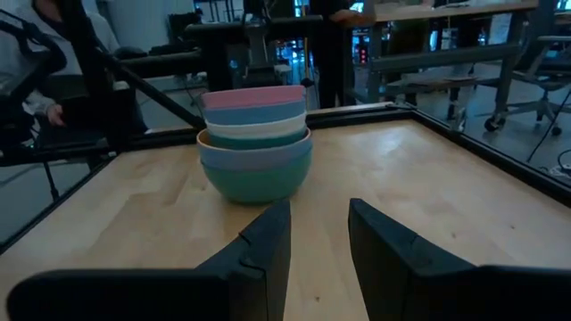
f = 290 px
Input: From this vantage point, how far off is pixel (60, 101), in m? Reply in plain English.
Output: From the lens, pixel (60, 101) is about 1.403 m away.
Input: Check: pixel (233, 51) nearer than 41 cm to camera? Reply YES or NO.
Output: NO
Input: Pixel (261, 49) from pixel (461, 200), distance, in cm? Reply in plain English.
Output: In the real scene, pixel (261, 49) and pixel (461, 200) are separated by 56.2 cm, point to point.
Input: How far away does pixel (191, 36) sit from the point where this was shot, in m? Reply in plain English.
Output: Measured from the camera, pixel (191, 36) is 0.938 m away.
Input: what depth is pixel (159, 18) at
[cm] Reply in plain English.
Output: The camera sees pixel (159, 18) at a depth of 406.7 cm.
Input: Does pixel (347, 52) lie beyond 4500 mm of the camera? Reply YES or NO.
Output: NO
